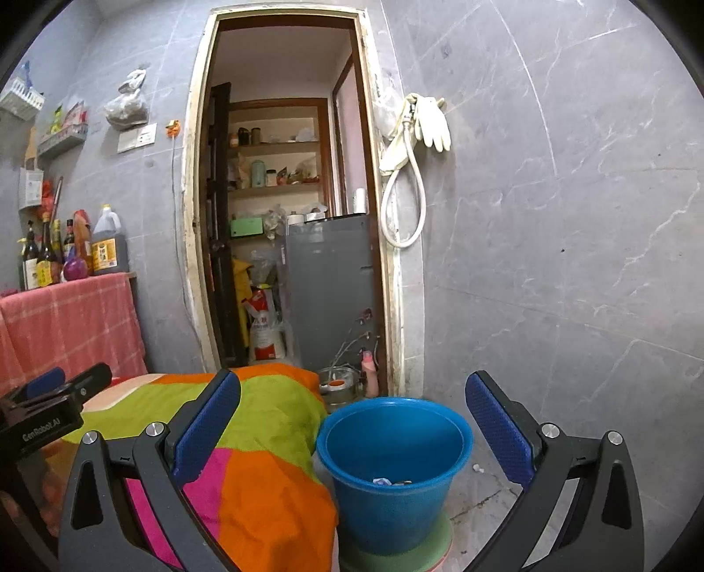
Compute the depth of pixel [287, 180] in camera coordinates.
around 202.9 cm

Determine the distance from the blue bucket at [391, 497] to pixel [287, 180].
around 218.3 cm

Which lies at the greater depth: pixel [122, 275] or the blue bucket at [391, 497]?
pixel [122, 275]

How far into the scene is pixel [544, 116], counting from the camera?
around 37.1 cm

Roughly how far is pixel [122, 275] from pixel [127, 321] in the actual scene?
around 14.4 cm

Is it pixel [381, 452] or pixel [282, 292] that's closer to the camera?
pixel [381, 452]

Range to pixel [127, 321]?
around 61.8 cm

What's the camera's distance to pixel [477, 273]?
around 71.8 cm

